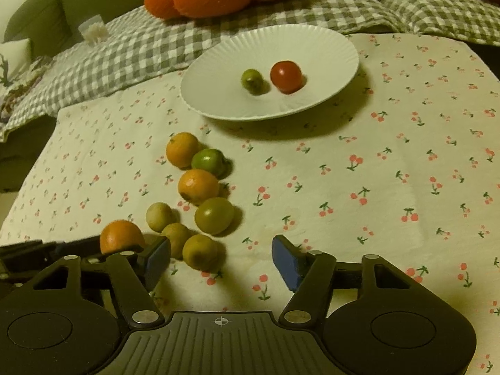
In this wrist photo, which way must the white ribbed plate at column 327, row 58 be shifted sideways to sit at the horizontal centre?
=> left
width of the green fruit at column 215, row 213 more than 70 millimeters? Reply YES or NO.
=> NO
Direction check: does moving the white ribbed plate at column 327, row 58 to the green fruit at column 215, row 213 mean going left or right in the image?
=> left
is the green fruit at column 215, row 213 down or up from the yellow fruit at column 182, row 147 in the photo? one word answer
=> down
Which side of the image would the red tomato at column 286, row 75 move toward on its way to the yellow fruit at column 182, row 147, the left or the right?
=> left
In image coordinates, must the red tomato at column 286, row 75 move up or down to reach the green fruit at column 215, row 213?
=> down
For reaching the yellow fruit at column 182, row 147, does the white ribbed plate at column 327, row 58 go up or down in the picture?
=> down
